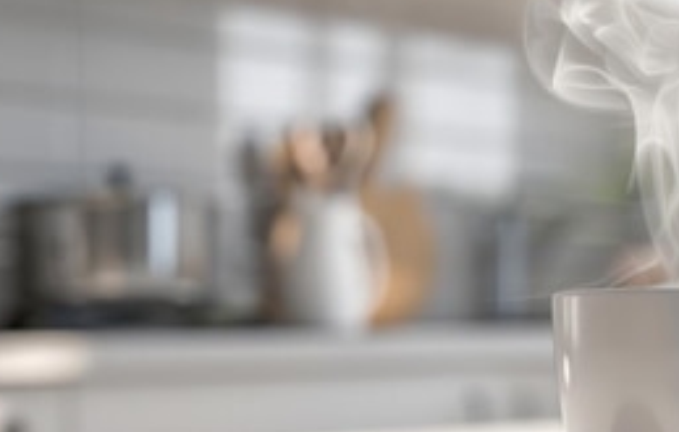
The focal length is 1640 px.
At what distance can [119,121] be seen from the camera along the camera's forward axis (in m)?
3.13

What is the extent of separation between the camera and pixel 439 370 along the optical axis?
2.73 metres

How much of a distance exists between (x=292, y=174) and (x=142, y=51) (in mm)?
378

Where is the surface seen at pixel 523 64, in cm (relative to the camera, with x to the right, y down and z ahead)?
(43, -35, 382)

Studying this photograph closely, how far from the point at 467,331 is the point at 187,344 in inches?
29.1

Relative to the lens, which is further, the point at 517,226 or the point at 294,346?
the point at 517,226

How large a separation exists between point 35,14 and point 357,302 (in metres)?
0.77

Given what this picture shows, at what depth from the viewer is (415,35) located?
358cm

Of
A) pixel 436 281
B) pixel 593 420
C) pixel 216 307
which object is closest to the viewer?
pixel 593 420

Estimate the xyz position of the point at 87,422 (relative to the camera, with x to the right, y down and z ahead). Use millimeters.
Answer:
(-340, 282, 2274)

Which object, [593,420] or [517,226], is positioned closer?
[593,420]

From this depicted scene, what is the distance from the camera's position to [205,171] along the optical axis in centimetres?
324

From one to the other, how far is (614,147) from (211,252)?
4.60 feet

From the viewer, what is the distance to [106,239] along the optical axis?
2.68m

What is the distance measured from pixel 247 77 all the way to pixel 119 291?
2.47 feet

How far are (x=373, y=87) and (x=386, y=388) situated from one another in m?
1.03

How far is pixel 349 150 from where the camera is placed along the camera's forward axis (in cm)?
312

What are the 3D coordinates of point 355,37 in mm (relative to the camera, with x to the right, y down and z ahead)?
(35, -371, 3476)

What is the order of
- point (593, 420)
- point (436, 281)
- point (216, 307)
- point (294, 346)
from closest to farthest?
point (593, 420), point (294, 346), point (216, 307), point (436, 281)

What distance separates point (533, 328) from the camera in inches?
127

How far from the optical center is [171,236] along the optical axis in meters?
2.71

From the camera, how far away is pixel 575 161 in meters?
3.89

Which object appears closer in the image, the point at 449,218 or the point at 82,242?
the point at 82,242
